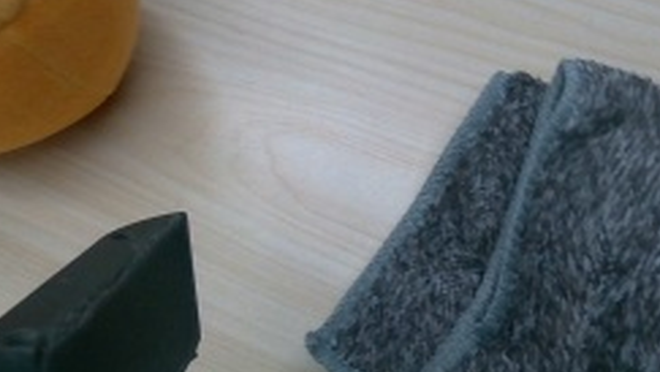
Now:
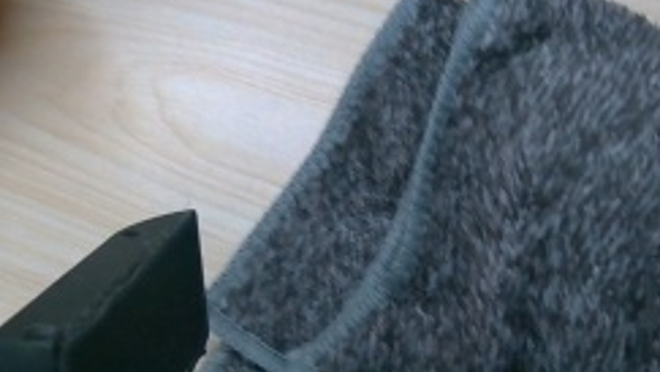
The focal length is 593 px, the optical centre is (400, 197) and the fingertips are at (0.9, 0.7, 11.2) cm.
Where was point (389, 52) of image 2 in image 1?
[480, 128]
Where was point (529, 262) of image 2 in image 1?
[608, 322]
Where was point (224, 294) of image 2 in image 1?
[333, 334]
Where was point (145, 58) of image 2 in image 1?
[258, 118]
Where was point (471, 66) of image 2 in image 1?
[555, 145]
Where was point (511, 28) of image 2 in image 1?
[592, 114]
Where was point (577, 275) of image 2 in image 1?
[651, 336]
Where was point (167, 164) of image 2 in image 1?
[277, 214]
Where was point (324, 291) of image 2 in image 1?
[420, 336]
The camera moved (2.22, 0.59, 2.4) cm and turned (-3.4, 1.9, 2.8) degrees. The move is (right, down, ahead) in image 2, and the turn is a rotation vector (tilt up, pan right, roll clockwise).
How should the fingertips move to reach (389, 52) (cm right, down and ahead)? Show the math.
Match in image 1: (480, 128)
Lens distortion: small
Without the rotation = (480, 128) rotated by (3.4, -1.9, -2.8) degrees = (456, 89)
Parallax in x = 456 - 389 = 67 px
Pixels from centre = 456 - 400 = 56 px
Depth = (focal length × move right - pixels from centre × move ahead) / parallax = (593 × 2.22 - 56 × 2.4) / 67 = (1316.46 - 134.4) / 67 = 1182.06 / 67 = 17.6 cm
Right of the camera = (x - centre x) × depth / focal length = (389 - 400) × 17.6 / 593 = -0.3 cm
Down from the camera = (y - centre y) × depth / focal length = (52 - 197) × 17.6 / 593 = -4.3 cm
Offset = (right, down, depth) - fingertips = (-0.3, -4.3, 17.6) - (0.9, 0.7, 11.2) = (-1.2, -5.0, 6.4) cm
Between the fingers? no
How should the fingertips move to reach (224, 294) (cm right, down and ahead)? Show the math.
Match in image 1: (333, 334)
Lens distortion: small
Without the rotation = (333, 334) rotated by (3.4, -1.9, -2.8) degrees = (320, 301)
Parallax in x = 320 - 224 = 96 px
Pixels from centre = 320 - 400 = -80 px
Depth = (focal length × move right - pixels from centre × move ahead) / parallax = (593 × 2.22 - (-80) × 2.4) / 96 = (1316.46 - (-192)) / 96 = 1508.46 / 96 = 15.7 cm
Right of the camera = (x - centre x) × depth / focal length = (224 - 400) × 15.7 / 593 = -4.7 cm
Down from the camera = (y - centre y) × depth / focal length = (294 - 197) × 15.7 / 593 = 2.6 cm
Offset = (right, down, depth) - fingertips = (-4.7, 2.6, 15.7) - (0.9, 0.7, 11.2) = (-5.6, 1.9, 4.5) cm
Between the fingers? no
